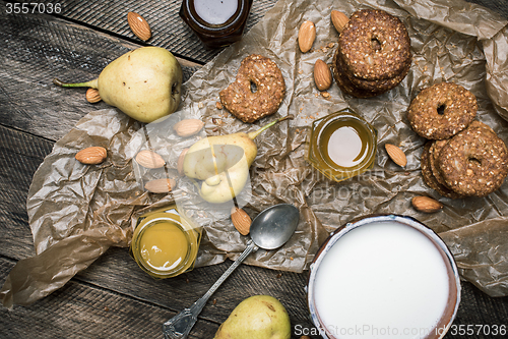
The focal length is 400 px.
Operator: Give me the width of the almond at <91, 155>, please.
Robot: 1.3 cm
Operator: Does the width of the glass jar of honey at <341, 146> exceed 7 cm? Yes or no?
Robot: No
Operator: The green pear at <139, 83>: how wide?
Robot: 5.4 cm
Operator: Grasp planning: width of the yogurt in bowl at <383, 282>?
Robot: 9.9 cm
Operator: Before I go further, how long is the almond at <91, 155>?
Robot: 2.5 cm
